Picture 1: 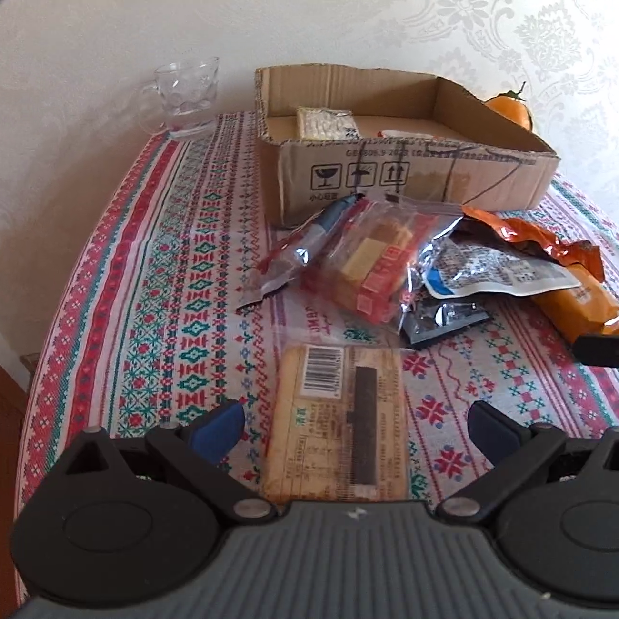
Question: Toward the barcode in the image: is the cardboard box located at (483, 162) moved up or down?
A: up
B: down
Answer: B: down

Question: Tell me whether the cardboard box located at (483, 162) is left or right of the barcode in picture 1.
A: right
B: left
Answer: A: right

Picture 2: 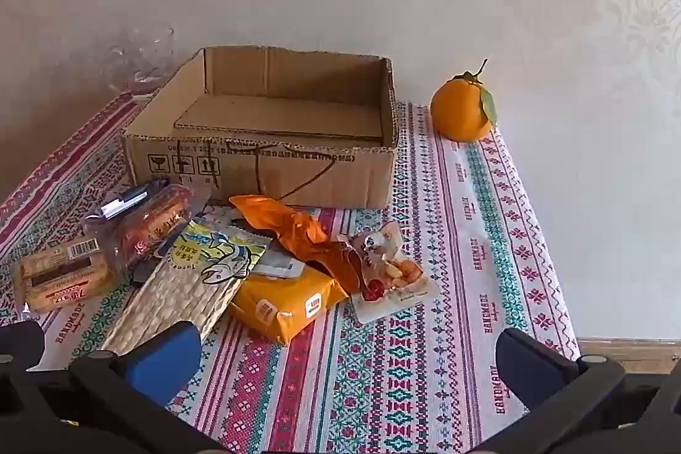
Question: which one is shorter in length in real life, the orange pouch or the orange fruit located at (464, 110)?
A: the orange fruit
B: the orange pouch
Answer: B: the orange pouch

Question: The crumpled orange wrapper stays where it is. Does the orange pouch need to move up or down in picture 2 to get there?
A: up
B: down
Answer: A: up

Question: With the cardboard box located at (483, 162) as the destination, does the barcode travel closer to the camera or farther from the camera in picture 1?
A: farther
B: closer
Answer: A: farther

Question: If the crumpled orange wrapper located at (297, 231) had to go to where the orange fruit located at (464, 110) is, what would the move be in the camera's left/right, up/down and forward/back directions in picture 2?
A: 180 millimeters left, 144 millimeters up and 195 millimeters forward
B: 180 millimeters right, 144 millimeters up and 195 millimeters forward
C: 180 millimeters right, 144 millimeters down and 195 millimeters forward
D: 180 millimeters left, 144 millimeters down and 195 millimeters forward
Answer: B: 180 millimeters right, 144 millimeters up and 195 millimeters forward

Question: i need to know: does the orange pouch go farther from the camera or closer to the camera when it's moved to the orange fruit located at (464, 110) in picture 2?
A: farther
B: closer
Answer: A: farther

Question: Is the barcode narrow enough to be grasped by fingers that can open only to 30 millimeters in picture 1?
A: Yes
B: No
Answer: A: Yes

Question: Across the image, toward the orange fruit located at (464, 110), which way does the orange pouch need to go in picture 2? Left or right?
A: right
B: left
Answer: A: right

